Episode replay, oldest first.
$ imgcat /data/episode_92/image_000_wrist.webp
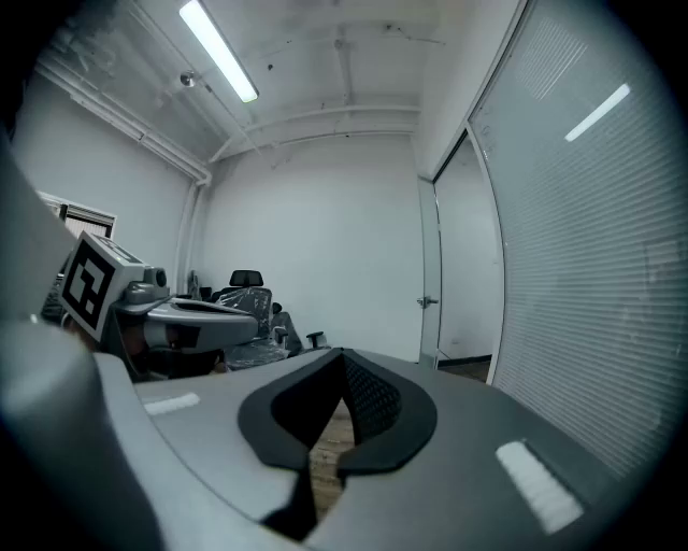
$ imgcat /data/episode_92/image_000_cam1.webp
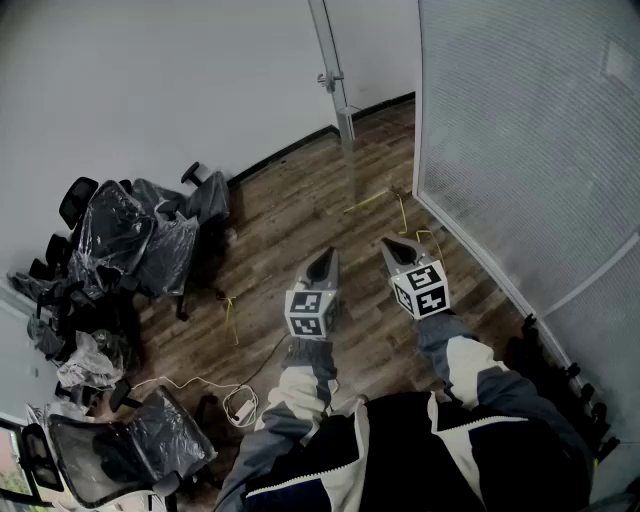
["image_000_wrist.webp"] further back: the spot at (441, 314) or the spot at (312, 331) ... spot at (312, 331)
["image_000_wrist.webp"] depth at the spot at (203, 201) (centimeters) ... 208
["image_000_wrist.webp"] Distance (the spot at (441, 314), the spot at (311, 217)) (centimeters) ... 184
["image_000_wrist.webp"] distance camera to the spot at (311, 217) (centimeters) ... 190
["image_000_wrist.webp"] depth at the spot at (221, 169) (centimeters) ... 214
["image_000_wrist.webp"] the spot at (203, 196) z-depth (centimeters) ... 206
